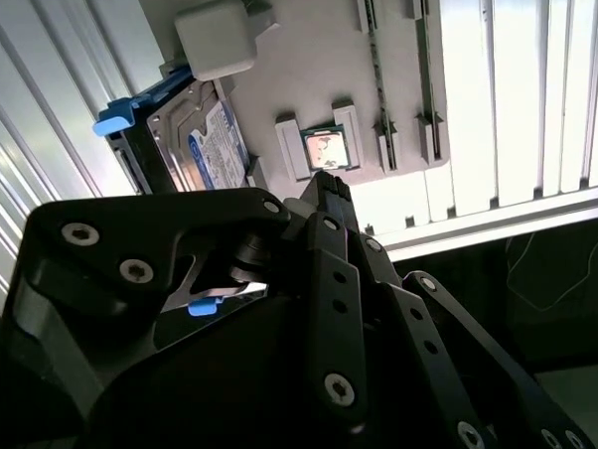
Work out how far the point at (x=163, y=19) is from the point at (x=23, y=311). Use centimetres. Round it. 27 centimetres
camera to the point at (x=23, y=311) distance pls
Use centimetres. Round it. 7 centimetres
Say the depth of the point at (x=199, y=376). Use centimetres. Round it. 7 centimetres
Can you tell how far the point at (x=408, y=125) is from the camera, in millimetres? 323 millimetres
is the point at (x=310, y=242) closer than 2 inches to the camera no
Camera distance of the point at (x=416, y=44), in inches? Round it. 11 inches
